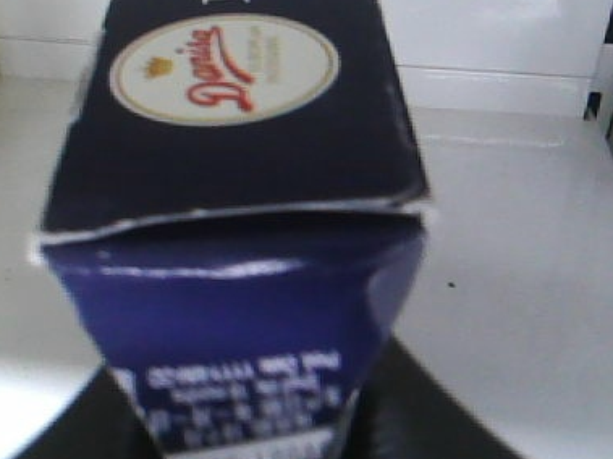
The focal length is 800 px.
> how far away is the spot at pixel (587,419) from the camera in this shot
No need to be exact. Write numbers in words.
eight inches
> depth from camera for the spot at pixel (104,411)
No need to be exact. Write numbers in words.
three inches
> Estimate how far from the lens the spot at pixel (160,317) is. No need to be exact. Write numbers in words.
three inches
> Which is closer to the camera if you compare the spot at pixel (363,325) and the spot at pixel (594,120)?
the spot at pixel (363,325)
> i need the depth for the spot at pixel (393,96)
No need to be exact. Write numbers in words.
three inches
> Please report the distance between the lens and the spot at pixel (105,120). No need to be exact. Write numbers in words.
three inches
